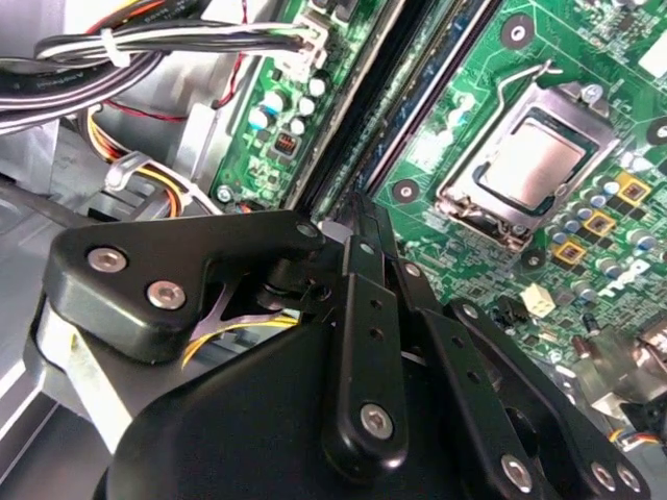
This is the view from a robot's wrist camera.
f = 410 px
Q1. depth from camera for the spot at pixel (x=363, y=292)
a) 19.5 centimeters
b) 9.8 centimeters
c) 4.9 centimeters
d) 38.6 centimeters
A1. b)

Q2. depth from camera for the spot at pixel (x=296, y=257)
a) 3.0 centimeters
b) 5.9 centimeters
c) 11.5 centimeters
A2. c)

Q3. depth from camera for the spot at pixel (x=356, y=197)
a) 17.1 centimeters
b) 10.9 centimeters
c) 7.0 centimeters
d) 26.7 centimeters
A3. a)

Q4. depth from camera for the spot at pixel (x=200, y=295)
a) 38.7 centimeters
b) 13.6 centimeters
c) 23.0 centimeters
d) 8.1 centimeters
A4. d)

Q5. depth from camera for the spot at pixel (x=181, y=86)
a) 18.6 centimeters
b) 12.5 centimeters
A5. a)

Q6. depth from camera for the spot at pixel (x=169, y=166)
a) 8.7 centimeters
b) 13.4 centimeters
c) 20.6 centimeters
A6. c)

